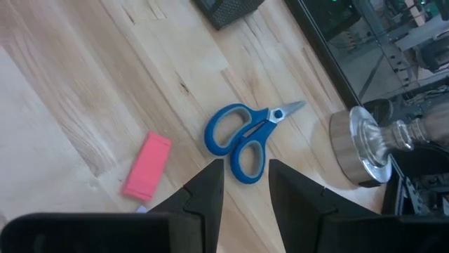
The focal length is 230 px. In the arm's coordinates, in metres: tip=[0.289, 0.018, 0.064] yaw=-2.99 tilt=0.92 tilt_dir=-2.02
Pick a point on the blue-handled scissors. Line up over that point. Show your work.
Blue-handled scissors: pixel (264, 131)
Going straight down, the gripper lands at: (171, 183)
Error right in the image: about 0.097 m
Error up in the image: about 0.060 m
Image right, in the arm's axes = (cos(yaw), sin(yaw)) = (cos(-2.99), sin(-2.99)) = (-0.989, -0.151)
Image up, in the arm's axes = (-sin(yaw), cos(yaw)) = (0.151, -0.989)
Move = error right * image right + error up * image up = 0.097 * (-0.989, -0.151) + 0.060 * (0.151, -0.989) = (-0.087, -0.074) m
New position = tip + move = (0.289, 0.018) + (-0.087, -0.074) = (0.202, -0.056) m
Length of the move = sqrt((-0.087)^2 + (-0.074)^2) = 0.114 m
Lined up before the move (within 0.02 m)? 0.114 >= 0.02, so no
